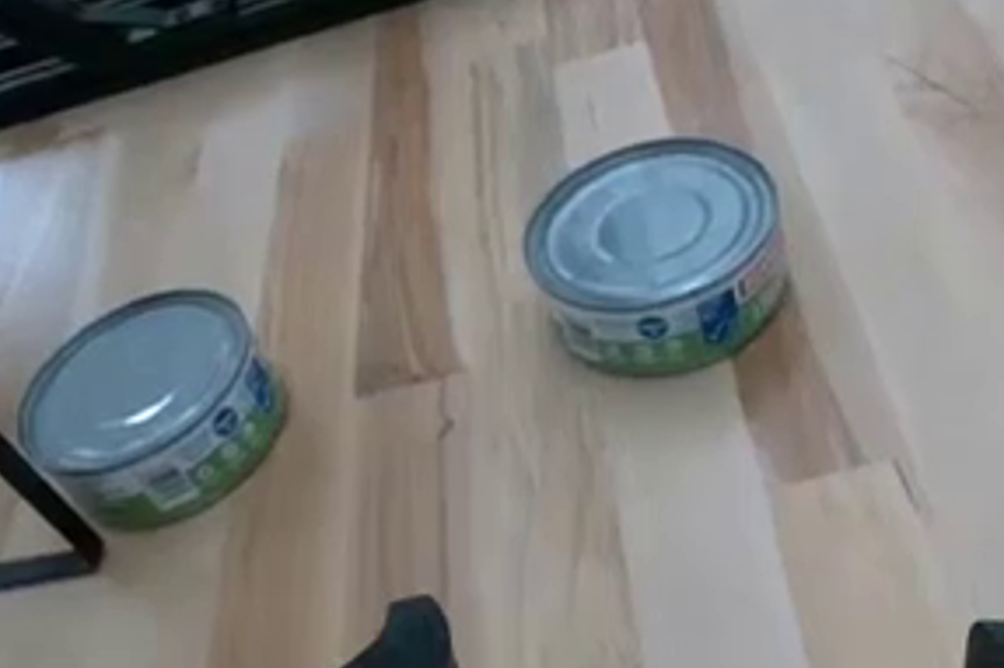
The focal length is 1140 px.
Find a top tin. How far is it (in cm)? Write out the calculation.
Location: (655, 222)
Opposite edges: (528, 266), (770, 185)
Span in the image = sqrt((770 - 528)^2 + (266 - 185)^2) = 255 px
Actual span: about 8.4 cm
Depth = focal length * actual span / span in the image = 1140 * 8.4 / 255 = 37.6 cm
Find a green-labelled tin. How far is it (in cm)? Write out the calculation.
Location: (152, 403)
Opposite edges: (70, 494), (246, 318)
Span in the image = sqrt((246 - 70)^2 + (494 - 318)^2) = 249 px
Actual span: about 8.3 cm
Depth = focal length * actual span / span in the image = 1140 * 8.3 / 249 = 38.0 cm
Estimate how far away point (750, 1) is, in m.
0.51
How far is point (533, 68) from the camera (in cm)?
51.9
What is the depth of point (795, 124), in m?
0.45
